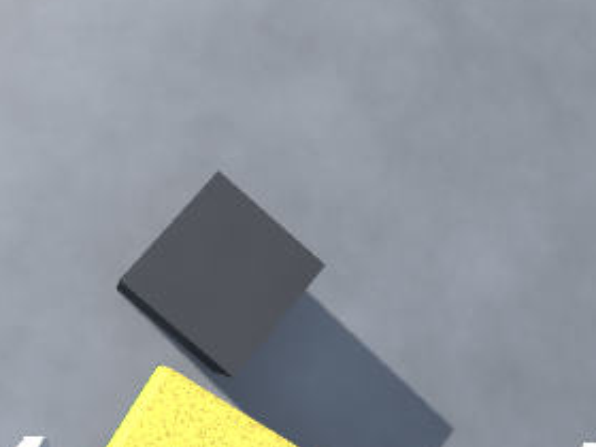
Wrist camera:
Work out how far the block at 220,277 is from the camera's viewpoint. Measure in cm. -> Roughly 28.3 cm from the viewpoint.
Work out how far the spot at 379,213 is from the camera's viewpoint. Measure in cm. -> Roughly 36.2 cm from the viewpoint.
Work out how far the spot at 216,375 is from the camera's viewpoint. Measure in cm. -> Roughly 33.2 cm from the viewpoint.
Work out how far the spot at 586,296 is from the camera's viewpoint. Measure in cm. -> Roughly 38.3 cm from the viewpoint.
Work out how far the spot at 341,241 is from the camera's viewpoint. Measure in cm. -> Roughly 35.5 cm from the viewpoint.
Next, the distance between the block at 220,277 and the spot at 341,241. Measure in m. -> Approximately 0.088 m.
